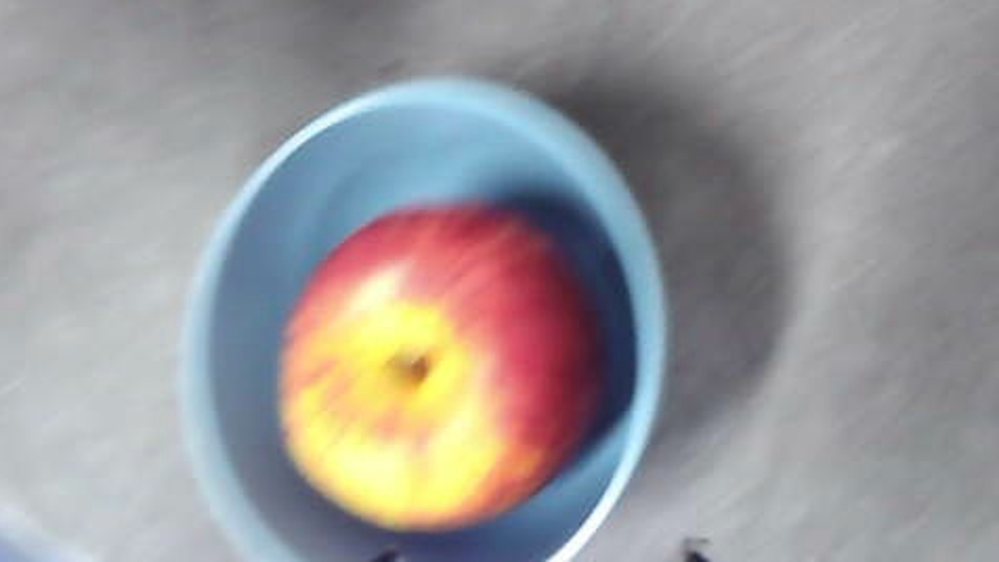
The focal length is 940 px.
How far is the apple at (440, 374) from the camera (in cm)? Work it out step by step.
Actual size ≈ 7.2 cm
Opposite edges: (440, 206), (440, 529)
Size in pixels = 529 - 206 = 323 px
Depth = focal length · actual size / size in pixels = 940 · 7.2 / 323 = 21.0 cm
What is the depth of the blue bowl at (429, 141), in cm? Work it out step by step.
Actual size ≈ 11.4 cm
Opposite edges: (193, 290), (656, 410)
Size in pixels = √((656 - 193)² + (410 - 290)²) = 478 px
Depth = focal length · actual size / size in pixels = 940 · 11.4 / 478 = 22.4 cm
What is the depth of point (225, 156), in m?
0.31
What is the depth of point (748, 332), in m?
0.24
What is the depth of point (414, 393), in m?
0.20
